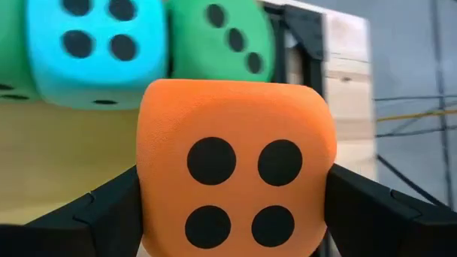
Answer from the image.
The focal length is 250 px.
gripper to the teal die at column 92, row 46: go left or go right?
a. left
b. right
a

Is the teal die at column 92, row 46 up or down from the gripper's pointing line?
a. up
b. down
a

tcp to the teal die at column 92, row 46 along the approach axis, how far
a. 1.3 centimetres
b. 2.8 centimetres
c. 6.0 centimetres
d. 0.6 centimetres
c

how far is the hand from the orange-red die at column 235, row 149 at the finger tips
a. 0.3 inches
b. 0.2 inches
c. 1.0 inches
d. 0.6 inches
c

